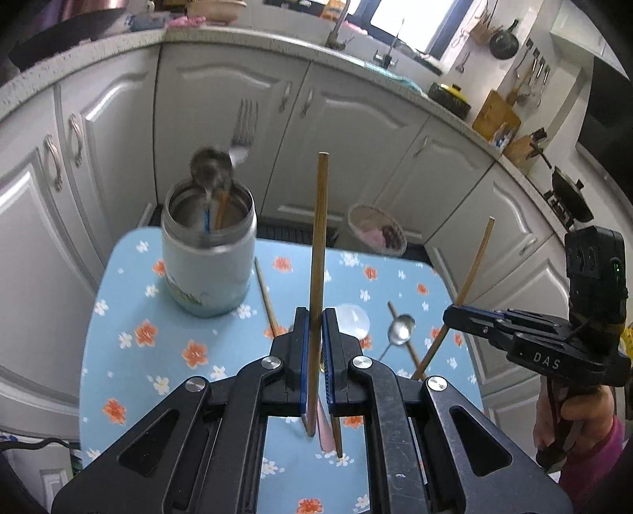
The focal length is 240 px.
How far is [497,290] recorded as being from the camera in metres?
0.83

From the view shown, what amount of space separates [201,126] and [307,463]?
2.851 ft

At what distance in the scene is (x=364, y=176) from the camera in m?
0.91

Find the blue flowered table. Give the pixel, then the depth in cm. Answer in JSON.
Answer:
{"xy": [131, 316], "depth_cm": 22.2}

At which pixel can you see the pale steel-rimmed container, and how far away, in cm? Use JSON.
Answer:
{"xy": [208, 261], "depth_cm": 19.1}

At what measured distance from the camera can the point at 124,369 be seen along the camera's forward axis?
0.601 ft

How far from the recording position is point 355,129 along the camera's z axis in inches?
29.08

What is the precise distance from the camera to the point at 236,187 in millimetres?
218

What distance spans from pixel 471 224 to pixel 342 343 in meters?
1.21

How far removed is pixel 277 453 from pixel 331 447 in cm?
6.1

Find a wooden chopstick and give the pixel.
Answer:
(319,237)

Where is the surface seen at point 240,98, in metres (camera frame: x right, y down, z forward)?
(-0.220, -0.486, 0.601)

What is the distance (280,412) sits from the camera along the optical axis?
0.07 metres

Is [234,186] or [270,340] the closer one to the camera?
[234,186]

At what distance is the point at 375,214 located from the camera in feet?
3.35

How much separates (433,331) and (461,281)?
85.9 centimetres

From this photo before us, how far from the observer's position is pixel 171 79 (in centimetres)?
48.9

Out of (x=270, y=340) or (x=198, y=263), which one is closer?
(x=198, y=263)

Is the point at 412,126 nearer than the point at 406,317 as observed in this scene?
No

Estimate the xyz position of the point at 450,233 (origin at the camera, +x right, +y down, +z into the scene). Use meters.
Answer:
(0.727, -0.134, 1.142)
